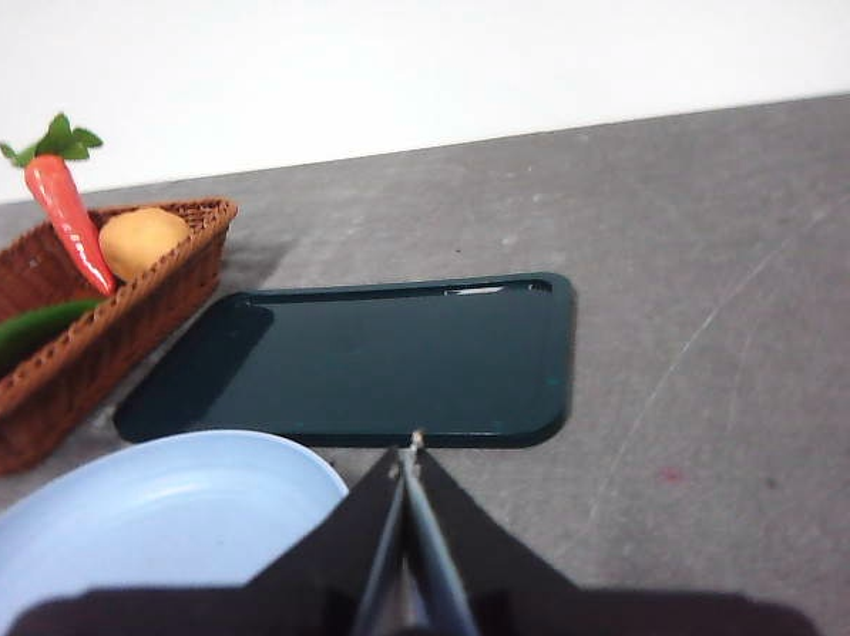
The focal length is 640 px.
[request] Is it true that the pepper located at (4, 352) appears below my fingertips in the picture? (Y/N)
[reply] N
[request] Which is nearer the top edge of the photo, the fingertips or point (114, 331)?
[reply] point (114, 331)
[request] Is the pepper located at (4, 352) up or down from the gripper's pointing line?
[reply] down
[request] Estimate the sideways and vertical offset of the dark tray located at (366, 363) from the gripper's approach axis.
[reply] left 0.023 metres, down 0.082 metres
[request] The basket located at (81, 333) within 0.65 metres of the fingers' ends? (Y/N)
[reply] Y
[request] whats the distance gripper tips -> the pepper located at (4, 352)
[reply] ~0.404 metres
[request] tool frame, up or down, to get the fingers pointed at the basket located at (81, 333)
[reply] down
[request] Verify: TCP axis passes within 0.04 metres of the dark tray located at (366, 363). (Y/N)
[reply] N
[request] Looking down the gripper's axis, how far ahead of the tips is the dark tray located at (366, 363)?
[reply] ~0.242 metres
